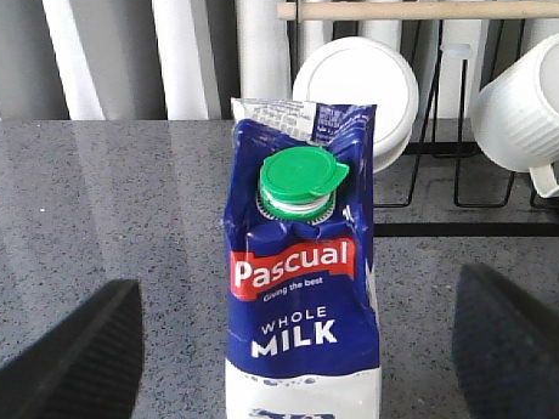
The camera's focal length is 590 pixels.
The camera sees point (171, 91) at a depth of 63 centimeters.
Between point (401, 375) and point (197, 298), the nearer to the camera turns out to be point (401, 375).
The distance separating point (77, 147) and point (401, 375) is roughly 40 centimeters.
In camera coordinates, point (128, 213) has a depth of 53 centimeters.
